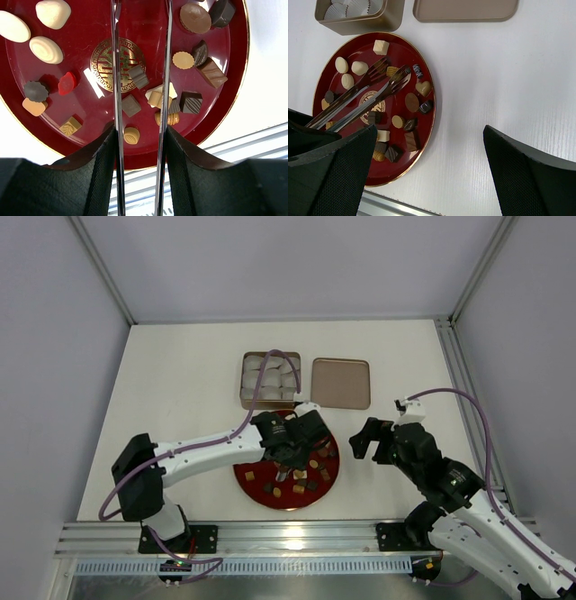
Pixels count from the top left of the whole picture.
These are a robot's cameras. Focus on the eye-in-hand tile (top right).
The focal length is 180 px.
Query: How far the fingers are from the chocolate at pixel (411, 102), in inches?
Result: 6.5 in
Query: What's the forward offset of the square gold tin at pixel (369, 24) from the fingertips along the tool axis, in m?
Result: 0.261 m
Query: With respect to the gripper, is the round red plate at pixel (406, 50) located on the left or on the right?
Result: left
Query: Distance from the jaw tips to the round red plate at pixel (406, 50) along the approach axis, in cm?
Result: 22.2 cm
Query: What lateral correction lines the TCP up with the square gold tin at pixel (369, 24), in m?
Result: left: 0.123 m
